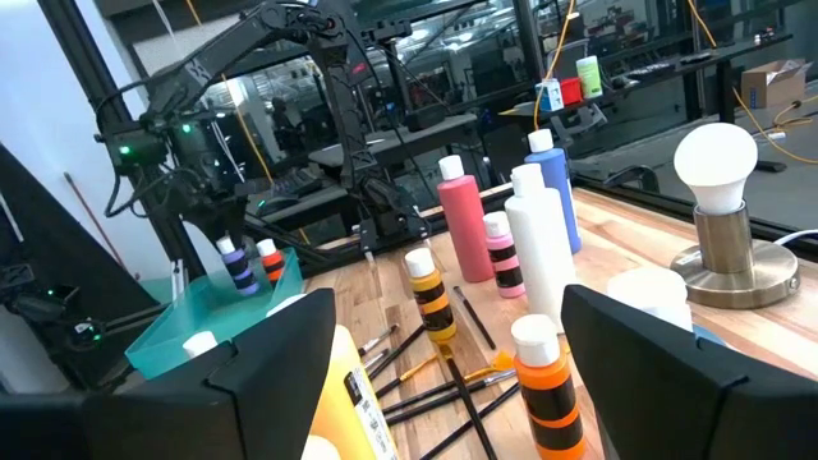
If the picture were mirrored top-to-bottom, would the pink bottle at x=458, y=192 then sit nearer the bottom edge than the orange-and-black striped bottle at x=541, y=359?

Yes.

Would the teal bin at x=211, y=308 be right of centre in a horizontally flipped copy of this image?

Yes.

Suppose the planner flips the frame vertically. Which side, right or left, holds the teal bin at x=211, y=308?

Left.

